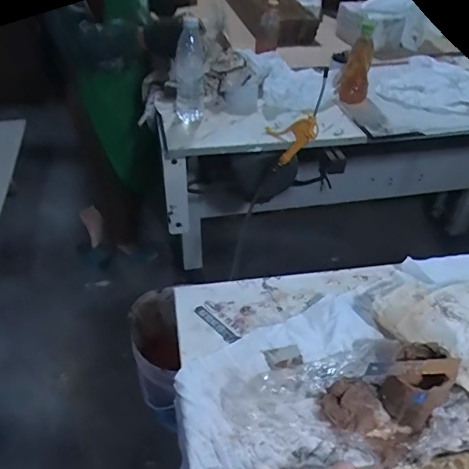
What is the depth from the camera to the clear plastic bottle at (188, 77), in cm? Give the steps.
Edges: (189, 14), (189, 125)
Actual size across the line of sight ~ 24.7 cm
Size in pixels = 125 - 14 = 111 px
Focal length ~ 450 px
Distance = focal length * actual size / size in pixels = 450 * 24.7 / 111 = 100.1 cm
